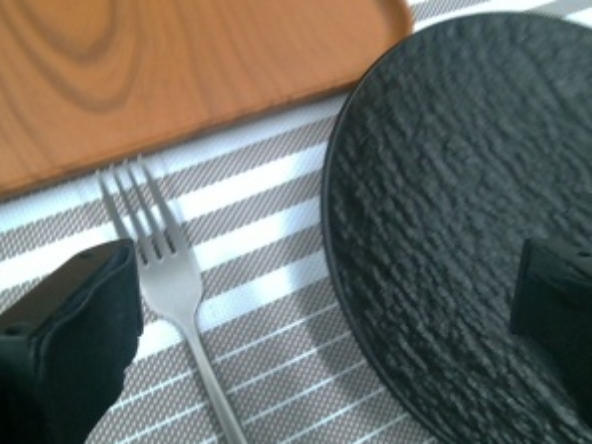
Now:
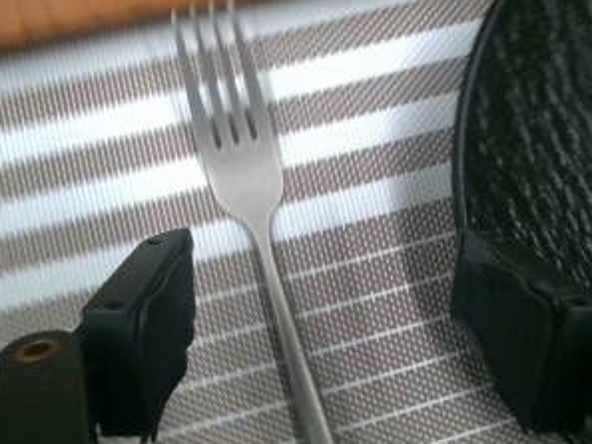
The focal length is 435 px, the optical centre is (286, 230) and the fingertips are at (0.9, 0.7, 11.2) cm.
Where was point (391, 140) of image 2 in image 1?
[283, 236]
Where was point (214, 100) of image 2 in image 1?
[136, 227]
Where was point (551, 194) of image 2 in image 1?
[405, 259]
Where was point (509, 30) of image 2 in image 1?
[347, 149]
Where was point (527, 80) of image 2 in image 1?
[368, 180]
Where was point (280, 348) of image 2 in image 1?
[217, 423]
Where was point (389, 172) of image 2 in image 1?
[285, 261]
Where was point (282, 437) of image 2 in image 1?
out of view
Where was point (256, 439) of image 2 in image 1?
out of view
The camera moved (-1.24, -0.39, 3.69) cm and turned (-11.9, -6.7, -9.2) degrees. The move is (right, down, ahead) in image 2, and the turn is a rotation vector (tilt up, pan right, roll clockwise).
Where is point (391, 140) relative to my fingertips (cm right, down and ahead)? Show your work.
In image 1: (283, 236)
Lens distortion: small
Without the rotation = (283, 236) rotated by (11.9, 6.7, 9.2) degrees = (341, 148)
Parallax in x = 341 - 391 = -50 px
Pixels from centre = 341 - 286 = 55 px
Depth = (focal length * move right - pixels from centre * move ahead) / parallax = (435 * (-1.24) - 55 * 3.69) / (-50) = (-539.4 - 202.95) / (-50) = -742.35 / (-50) = 14.8 cm
Right of the camera = (x - centre x) * depth / focal length = (391 - 286) * 14.8 / 435 = 3.6 cm
Down from the camera = (y - centre y) * depth / focal length = (140 - 230) * 14.8 / 435 = -3.1 cm
Offset = (right, down, depth) - fingertips = (3.6, -3.1, 14.8) - (0.9, 0.7, 11.2) = (2.7, -3.8, 3.6) cm
Between the fingers? no
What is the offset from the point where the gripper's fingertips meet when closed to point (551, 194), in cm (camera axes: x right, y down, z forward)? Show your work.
In image 1: (405, 259)
Lens distortion: small
Without the rotation = (405, 259) rotated by (11.9, 6.7, 9.2) degrees = (463, 192)
Parallax in x = 463 - 551 = -88 px
Pixels from centre = 463 - 286 = 177 px
Depth = (focal length * move right - pixels from centre * move ahead) / parallax = (435 * (-1.24) - 177 * 3.69) / (-88) = (-539.4 - 653.13) / (-88) = -1192.53 / (-88) = 13.6 cm
Right of the camera = (x - centre x) * depth / focal length = (551 - 286) * 13.6 / 435 = 8.3 cm
Down from the camera = (y - centre y) * depth / focal length = (194 - 230) * 13.6 / 435 = -1.1 cm
Offset = (right, down, depth) - fingertips = (8.3, -1.1, 13.6) - (0.9, 0.7, 11.2) = (7.4, -1.8, 2.4) cm
Between the fingers? no
